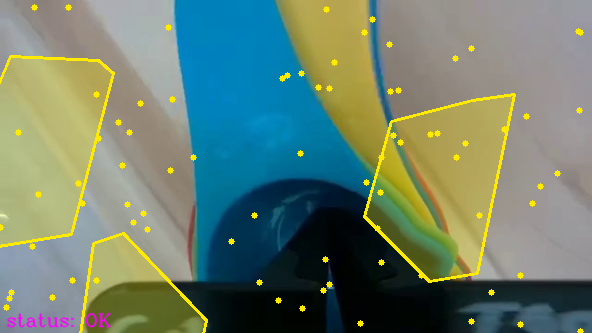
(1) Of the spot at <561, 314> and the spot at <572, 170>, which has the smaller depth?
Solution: the spot at <561, 314>
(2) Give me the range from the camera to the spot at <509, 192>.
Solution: 13.0 centimeters
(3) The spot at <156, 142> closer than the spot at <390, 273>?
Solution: no
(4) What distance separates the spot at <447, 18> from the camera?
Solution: 12.5 centimeters
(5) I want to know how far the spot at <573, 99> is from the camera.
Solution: 12.0 centimeters
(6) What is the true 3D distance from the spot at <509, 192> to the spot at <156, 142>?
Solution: 17.2 centimeters
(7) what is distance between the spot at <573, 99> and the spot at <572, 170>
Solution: 2.9 centimeters
